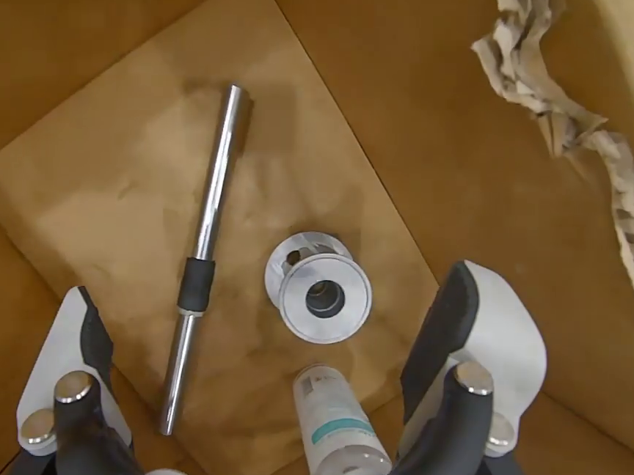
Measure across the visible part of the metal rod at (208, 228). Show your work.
True span ≈ 22.7 cm
Endpoints: (162, 433), (240, 87)
Span in the image = √((240 - 162)² + (433 - 87)²) = 355 px
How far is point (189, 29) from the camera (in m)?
0.209
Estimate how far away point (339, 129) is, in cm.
22.7
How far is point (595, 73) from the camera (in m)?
0.079
